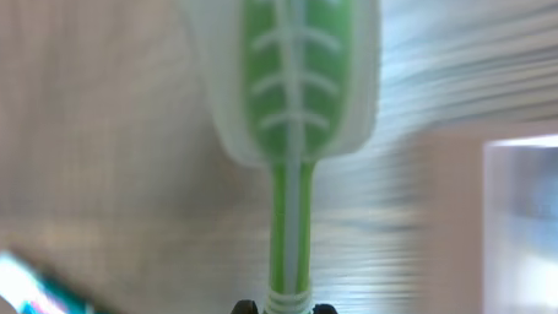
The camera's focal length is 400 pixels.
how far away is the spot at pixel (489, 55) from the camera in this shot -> Somewhere near 21.7 cm.
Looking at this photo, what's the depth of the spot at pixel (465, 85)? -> About 22.0 cm.
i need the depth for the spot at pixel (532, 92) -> It's 21.9 cm away.
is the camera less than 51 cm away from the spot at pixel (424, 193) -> yes
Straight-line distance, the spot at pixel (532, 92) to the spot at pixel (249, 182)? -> I'd say 16.7 cm.
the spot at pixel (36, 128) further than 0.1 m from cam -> yes
